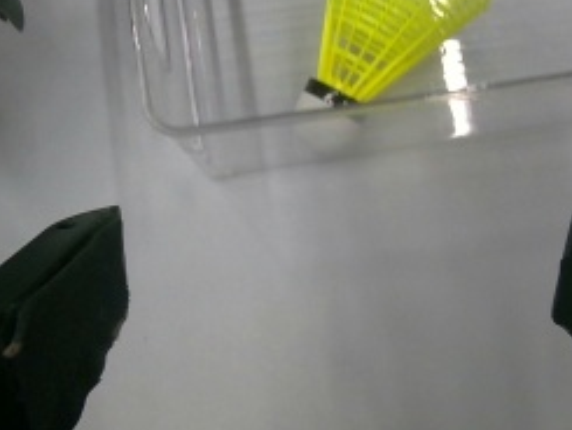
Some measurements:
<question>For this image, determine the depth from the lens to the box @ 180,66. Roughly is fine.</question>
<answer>Close to 9 in.</answer>
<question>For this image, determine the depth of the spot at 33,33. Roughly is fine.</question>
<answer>Close to 9 in.</answer>
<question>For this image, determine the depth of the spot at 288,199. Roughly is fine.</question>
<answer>Close to 9 in.</answer>
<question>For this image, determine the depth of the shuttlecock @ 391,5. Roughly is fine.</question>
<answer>Close to 8 in.</answer>
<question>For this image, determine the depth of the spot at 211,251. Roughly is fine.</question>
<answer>Close to 9 in.</answer>
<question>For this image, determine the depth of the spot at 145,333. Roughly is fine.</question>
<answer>Close to 8 in.</answer>
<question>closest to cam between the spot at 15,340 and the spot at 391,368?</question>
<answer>The closer one is the spot at 15,340.</answer>
